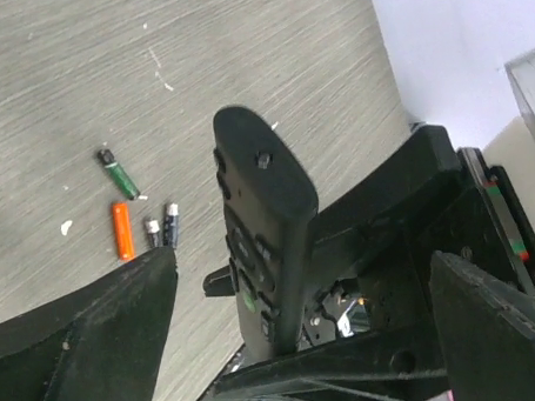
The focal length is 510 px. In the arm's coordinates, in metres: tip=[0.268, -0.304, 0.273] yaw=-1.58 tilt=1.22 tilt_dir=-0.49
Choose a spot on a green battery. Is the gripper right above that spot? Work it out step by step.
Green battery: pixel (104, 155)
Spot straight below the gripper: (258, 255)
Gap right in the picture: about 0.078 m (as if seen from straight overhead; perspective puts the point's pixel left of the landing spot)
Gap up in the picture: about 0.070 m
Picture right, in the arm's axes = (cos(yaw), sin(yaw)) = (cos(-1.58), sin(-1.58)) = (-0.009, -1.000)
Picture up, in the arm's axes = (-sin(yaw), cos(yaw)) = (1.000, -0.009)
Move = gap right * picture right + gap up * picture up = 0.078 * (-0.009, -1.000) + 0.070 * (1.000, -0.009) = (0.069, -0.079) m
Target = tip + move = (0.268, -0.304) + (0.069, -0.079) = (0.337, -0.383) m
Length of the move = sqrt(0.069^2 + (-0.079)^2) = 0.105 m
Lined up (within 0.02 m)? 0.105 >= 0.02, so no
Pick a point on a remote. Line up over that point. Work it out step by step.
Remote: pixel (263, 180)
Spot straight below the gripper: (258, 255)
Gap right in the picture: about -0.025 m
Gap up in the picture: about 0.019 m
Picture right, in the arm's axes = (cos(yaw), sin(yaw)) = (cos(-1.58), sin(-1.58)) = (-0.009, -1.000)
Picture up, in the arm's axes = (-sin(yaw), cos(yaw)) = (1.000, -0.009)
Move = gap right * picture right + gap up * picture up = -0.025 * (-0.009, -1.000) + 0.019 * (1.000, -0.009) = (0.019, 0.025) m
Target = tip + move = (0.268, -0.304) + (0.019, 0.025) = (0.287, -0.279) m
Length of the move = sqrt(0.019^2 + 0.025^2) = 0.031 m
Already lined up (within 0.02 m)? 0.031 >= 0.02, so no
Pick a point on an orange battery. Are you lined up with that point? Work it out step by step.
Orange battery: pixel (121, 214)
Spot straight below the gripper: (258, 255)
Gap right in the picture: about 0.096 m (as if seen from straight overhead; perspective puts the point's pixel left of the landing spot)
Gap up in the picture: about 0.028 m
Picture right, in the arm's axes = (cos(yaw), sin(yaw)) = (cos(-1.58), sin(-1.58)) = (-0.009, -1.000)
Picture up, in the arm's axes = (-sin(yaw), cos(yaw)) = (1.000, -0.009)
Move = gap right * picture right + gap up * picture up = 0.096 * (-0.009, -1.000) + 0.028 * (1.000, -0.009) = (0.027, -0.096) m
Target = tip + move = (0.268, -0.304) + (0.027, -0.096) = (0.295, -0.400) m
Length of the move = sqrt(0.027^2 + (-0.096)^2) = 0.100 m
Lined up (within 0.02 m)? 0.100 >= 0.02, so no
